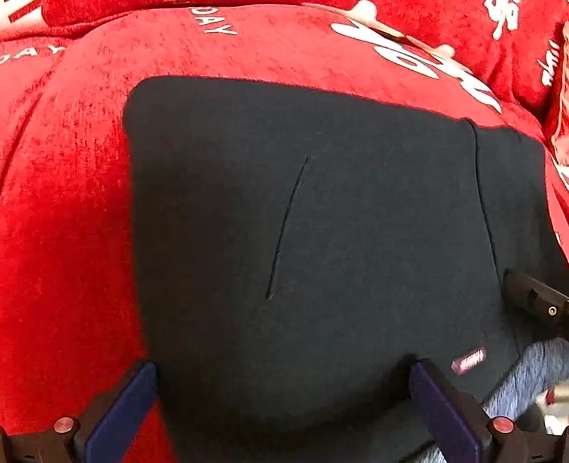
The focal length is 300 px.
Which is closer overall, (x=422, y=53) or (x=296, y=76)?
(x=296, y=76)

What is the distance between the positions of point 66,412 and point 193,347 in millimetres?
74

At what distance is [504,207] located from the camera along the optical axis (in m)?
0.16

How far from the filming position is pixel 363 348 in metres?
0.11

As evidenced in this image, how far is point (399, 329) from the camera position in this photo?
115 millimetres

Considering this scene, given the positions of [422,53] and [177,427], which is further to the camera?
[422,53]

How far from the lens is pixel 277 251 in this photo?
11.3 cm

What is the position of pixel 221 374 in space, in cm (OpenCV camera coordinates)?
(-2.3, 5.1, 9.8)

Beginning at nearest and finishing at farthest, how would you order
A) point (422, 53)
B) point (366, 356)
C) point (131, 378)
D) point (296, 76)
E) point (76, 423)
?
point (76, 423)
point (131, 378)
point (366, 356)
point (296, 76)
point (422, 53)

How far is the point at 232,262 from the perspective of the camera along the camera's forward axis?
109 millimetres

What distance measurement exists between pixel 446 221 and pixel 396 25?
425 mm

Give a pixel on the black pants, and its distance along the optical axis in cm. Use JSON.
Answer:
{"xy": [330, 253], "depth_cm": 11.7}

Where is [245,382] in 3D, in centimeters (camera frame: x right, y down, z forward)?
(-1.4, 5.3, 9.7)

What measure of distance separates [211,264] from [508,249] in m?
0.17

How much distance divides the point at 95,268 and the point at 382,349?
135 mm

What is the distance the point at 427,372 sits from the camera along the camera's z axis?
9.3 cm

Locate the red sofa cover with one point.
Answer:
(13,233)

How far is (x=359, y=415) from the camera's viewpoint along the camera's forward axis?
0.10 m

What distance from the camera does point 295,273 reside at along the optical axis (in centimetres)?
11.2
